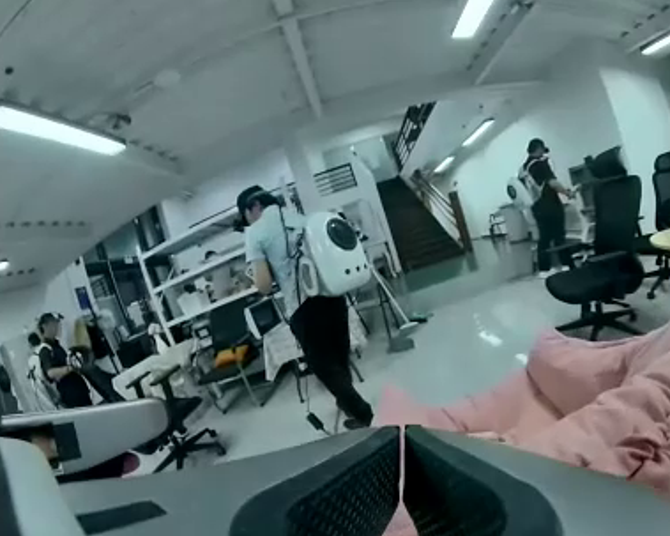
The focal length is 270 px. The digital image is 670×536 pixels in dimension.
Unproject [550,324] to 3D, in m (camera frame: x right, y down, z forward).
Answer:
(1.669, 0.421, 1.621)

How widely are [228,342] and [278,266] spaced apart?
1.581m

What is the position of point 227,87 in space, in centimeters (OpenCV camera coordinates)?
(-109.2, -171.6, 237.3)

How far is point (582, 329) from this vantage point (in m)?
1.319

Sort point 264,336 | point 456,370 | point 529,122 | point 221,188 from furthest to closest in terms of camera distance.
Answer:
point 221,188 → point 529,122 → point 264,336 → point 456,370

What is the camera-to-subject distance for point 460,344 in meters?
1.991

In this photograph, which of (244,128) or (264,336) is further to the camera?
(244,128)

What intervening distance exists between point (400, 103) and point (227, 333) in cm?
325.4

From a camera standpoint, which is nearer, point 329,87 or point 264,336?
point 264,336

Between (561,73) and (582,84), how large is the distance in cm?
40.5

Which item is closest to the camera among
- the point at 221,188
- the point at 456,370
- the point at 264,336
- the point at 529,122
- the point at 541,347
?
the point at 541,347

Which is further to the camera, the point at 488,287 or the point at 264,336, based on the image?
the point at 488,287

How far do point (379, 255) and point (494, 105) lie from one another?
11.696ft

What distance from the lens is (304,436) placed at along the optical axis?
1.616 m

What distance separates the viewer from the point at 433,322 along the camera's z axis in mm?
2681

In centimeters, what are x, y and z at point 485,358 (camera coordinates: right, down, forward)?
(106.2, 64.6, 164.0)

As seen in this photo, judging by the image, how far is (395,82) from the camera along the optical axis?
2.944 m

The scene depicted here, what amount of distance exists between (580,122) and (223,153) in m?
4.639

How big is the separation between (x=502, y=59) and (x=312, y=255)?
355.6 centimetres

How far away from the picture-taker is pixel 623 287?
0.889m

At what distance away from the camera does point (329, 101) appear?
3.081m

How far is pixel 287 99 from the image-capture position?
288.2 cm

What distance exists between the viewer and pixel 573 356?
0.467 metres
